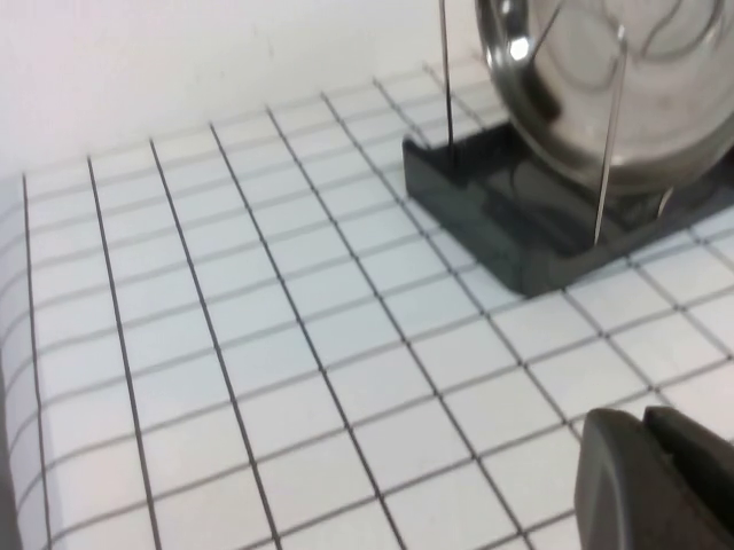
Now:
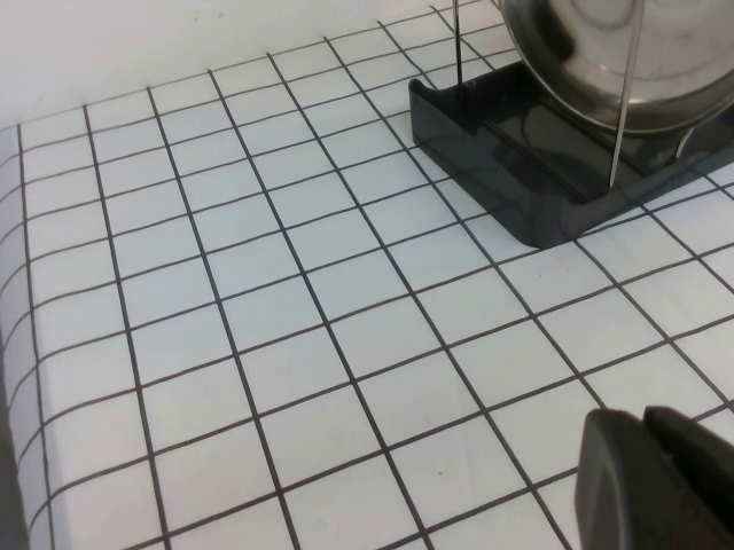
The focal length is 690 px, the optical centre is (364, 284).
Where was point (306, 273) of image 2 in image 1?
[303, 322]
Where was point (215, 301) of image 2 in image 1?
[213, 349]
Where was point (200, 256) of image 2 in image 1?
[199, 304]
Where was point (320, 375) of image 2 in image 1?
[316, 421]
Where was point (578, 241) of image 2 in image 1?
[566, 291]
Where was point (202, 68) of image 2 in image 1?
[203, 120]
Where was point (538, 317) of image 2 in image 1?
[528, 366]
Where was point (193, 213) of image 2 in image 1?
[193, 262]
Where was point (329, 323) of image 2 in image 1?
[325, 371]
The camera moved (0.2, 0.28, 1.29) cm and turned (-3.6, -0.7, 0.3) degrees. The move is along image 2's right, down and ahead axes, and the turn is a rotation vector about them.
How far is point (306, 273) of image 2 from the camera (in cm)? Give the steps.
Same point in image 1: (303, 322)
Lens distortion: small
With the camera's turn undone = (303, 322) rotated by (3.6, 0.7, -0.3) degrees = (312, 279)
Parallax in x = 312 - 306 = 6 px, too small to triangulate
Estimated depth: about 38.0 cm
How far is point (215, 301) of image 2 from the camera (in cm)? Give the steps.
Same point in image 1: (213, 349)
Lens distortion: small
With the camera's turn undone = (213, 349) rotated by (3.6, 0.7, -0.3) degrees = (223, 306)
Parallax in x = 223 - 215 = 8 px, too small to triangulate
Estimated depth: about 37.1 cm
